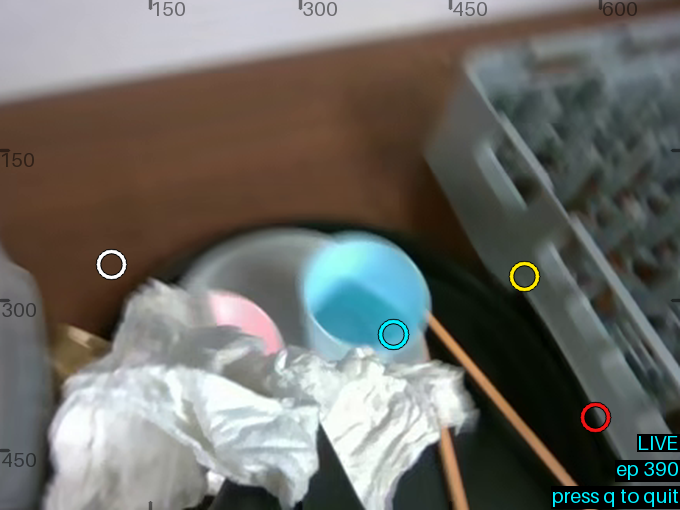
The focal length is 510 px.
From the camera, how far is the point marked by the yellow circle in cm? 38.9 centimetres
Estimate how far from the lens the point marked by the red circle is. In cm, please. 35.5 centimetres
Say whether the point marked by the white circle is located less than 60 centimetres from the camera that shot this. yep
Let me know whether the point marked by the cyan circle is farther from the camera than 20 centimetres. yep
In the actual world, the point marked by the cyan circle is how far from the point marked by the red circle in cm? 15.7 centimetres
